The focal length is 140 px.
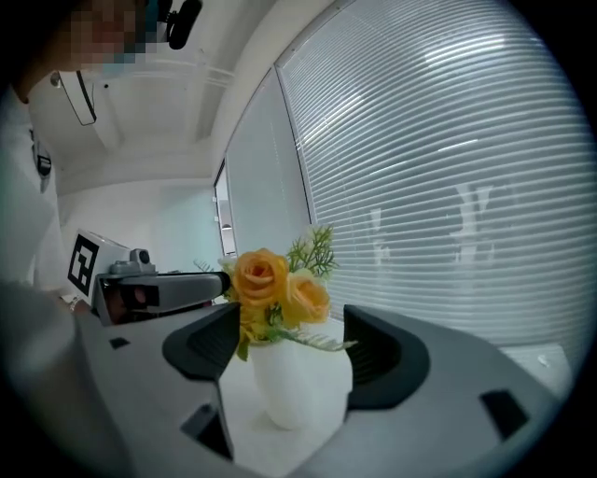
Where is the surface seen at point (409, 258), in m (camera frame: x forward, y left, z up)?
(0.337, -0.320, -0.061)

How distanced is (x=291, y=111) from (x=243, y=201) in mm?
770

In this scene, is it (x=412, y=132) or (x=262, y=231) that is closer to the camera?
(x=412, y=132)

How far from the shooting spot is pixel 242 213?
3.858ft

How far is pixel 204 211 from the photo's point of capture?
204.4cm

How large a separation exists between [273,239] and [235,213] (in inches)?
28.01

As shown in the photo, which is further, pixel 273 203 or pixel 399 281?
pixel 273 203

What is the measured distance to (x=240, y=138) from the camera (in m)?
1.053

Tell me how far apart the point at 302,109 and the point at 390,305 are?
2.856ft

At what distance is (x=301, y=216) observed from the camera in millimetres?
640

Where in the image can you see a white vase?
(300, 384)

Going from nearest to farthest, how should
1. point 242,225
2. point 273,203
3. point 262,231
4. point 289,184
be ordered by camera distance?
1. point 289,184
2. point 273,203
3. point 262,231
4. point 242,225

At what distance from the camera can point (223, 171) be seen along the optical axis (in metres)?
1.629

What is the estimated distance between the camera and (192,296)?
100mm

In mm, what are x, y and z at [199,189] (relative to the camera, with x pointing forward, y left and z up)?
(1985, 1622, 786)

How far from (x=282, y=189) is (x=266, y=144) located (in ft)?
1.125

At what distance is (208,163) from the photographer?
6.683 feet

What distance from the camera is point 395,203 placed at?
34.8 centimetres
